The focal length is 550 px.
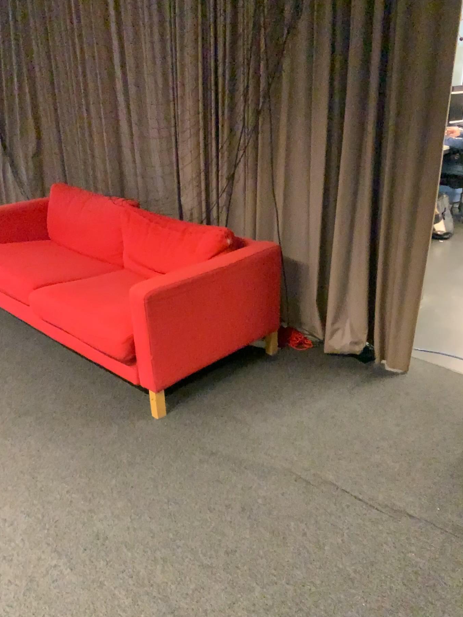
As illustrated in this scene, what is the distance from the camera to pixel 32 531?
193 centimetres

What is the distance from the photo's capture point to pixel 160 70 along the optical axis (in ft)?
11.1

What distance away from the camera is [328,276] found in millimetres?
2953

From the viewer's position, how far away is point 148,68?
3459mm

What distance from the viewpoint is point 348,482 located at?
6.91 feet

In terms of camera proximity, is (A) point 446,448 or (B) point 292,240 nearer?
(A) point 446,448

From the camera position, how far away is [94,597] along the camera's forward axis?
1.68m

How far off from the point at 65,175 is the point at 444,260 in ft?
10.4

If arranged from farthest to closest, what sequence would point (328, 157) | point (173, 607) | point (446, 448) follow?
point (328, 157), point (446, 448), point (173, 607)

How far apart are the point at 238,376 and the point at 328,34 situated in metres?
1.71

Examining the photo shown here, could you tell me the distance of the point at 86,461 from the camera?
2265mm

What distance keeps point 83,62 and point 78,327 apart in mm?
2232

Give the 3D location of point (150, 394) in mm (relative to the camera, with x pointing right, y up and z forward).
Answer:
(-367, -391, 2503)

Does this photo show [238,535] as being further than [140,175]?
No

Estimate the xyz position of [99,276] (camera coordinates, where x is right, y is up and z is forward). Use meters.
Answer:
(-0.76, 0.18, 3.16)

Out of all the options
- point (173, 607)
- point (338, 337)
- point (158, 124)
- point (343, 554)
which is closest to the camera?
point (173, 607)

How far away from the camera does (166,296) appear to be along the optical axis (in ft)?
7.84

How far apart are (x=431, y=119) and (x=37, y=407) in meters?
2.23

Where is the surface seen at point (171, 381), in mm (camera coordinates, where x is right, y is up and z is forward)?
(-279, -339, 2551)

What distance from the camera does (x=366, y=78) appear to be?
8.24 ft

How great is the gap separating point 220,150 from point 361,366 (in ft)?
4.74

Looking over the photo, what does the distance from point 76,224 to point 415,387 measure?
7.70 feet

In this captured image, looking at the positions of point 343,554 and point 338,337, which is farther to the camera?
point 338,337
